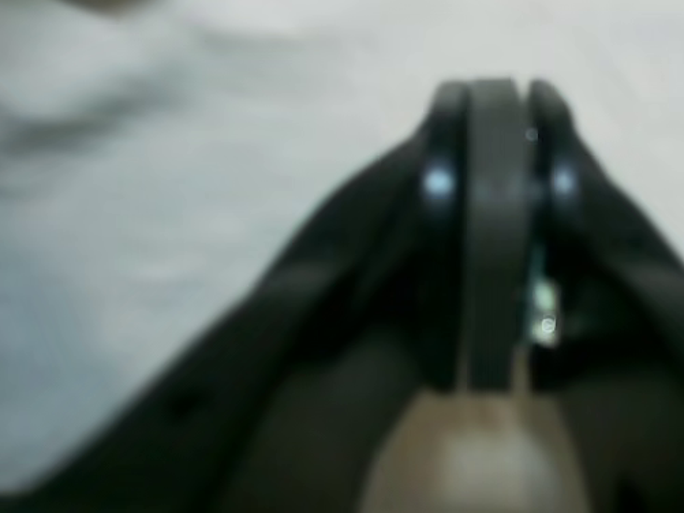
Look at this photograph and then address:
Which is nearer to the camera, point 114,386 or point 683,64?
point 683,64

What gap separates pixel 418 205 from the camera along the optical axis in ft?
0.307

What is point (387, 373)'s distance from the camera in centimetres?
9.4

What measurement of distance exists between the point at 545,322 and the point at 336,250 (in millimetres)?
32

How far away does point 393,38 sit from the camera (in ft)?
0.433

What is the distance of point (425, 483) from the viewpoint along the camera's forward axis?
15.5 cm

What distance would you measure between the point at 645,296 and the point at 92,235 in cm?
12.1

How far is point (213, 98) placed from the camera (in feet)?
0.481

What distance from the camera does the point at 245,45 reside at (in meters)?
0.142

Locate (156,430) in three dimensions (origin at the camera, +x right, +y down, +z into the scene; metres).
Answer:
(-0.014, 0.014, 0.066)

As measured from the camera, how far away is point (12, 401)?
0.181m

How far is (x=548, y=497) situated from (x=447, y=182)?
3.23 inches

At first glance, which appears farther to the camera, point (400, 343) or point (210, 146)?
point (210, 146)

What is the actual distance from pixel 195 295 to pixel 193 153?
29 millimetres

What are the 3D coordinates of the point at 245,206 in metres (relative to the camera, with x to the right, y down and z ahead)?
(-0.018, -0.010, 0.151)

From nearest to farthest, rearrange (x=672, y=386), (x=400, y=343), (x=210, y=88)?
(x=672, y=386) → (x=400, y=343) → (x=210, y=88)

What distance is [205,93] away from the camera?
14.7 cm

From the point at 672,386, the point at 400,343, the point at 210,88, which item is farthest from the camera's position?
the point at 210,88

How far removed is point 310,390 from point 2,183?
0.117 meters

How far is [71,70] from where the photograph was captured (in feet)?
0.507

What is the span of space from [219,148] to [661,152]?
8.3 centimetres

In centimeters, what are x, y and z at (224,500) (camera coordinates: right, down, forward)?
(-0.8, 1.8, 5.9)
